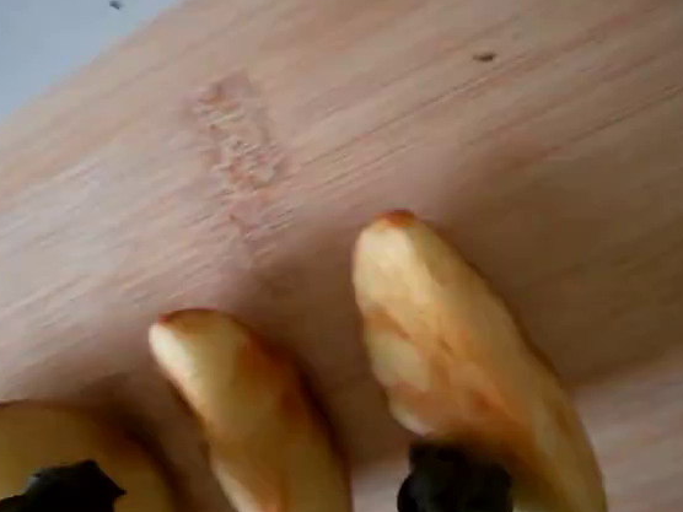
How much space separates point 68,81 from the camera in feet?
0.402

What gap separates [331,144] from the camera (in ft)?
0.405

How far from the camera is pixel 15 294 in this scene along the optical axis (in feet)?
0.443

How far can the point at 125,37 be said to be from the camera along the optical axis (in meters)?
0.120

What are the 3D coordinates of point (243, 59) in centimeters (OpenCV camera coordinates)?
(-2.8, -5.5, 12.1)

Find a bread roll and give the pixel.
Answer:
(471, 362)

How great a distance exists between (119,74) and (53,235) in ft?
0.181

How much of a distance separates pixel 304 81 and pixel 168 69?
0.040m

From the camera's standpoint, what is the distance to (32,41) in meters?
0.121

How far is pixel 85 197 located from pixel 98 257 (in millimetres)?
19

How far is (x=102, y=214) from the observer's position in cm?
13.0

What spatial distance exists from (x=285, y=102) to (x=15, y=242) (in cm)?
9.9

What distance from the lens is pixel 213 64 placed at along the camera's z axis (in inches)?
4.79

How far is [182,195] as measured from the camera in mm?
128

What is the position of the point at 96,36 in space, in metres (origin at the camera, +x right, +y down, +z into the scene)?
(-0.070, -0.063, 0.120)
